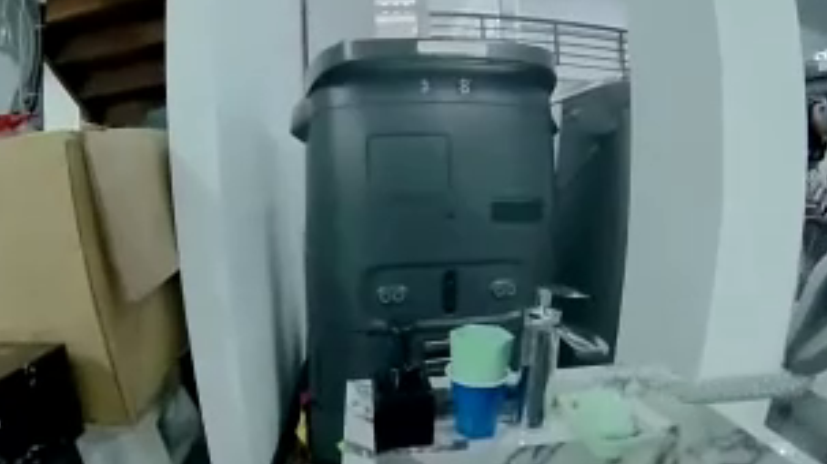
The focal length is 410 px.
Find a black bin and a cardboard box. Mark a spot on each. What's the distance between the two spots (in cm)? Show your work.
Black bin: pixel (432, 208), depth ~ 78.4 cm
Cardboard box: pixel (25, 263), depth ~ 51.2 cm
Offset in the image plane ~ 64.6 cm
Depth offset = 78.4 - 51.2 = 27.2 cm
Straight-line distance = sqrt(offset in the image plane**2 + depth offset**2) = sqrt(64.6**2 + 27.2**2) = 70.1 cm
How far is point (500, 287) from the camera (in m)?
0.825
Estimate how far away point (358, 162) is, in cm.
77.0
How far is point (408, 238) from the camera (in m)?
0.796
